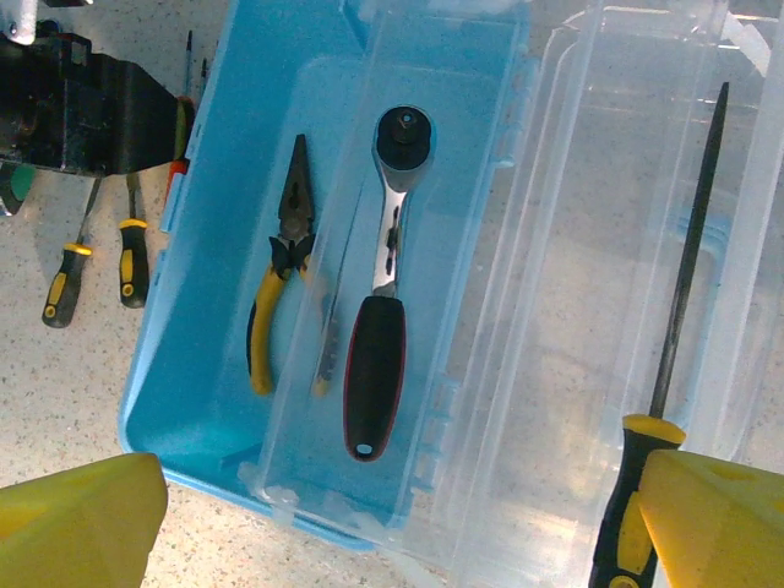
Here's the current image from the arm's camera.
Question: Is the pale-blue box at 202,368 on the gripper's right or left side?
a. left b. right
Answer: a.

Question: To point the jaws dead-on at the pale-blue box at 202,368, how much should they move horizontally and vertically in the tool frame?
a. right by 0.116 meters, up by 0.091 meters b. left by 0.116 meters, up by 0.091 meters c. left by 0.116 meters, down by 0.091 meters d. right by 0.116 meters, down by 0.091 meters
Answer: c.

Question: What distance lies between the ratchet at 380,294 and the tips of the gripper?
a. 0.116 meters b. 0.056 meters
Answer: a.

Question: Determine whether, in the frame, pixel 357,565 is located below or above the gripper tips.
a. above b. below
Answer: b.

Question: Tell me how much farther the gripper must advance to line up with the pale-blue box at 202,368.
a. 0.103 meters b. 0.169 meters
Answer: b.

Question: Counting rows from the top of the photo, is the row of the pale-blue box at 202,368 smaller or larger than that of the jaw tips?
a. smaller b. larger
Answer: a.

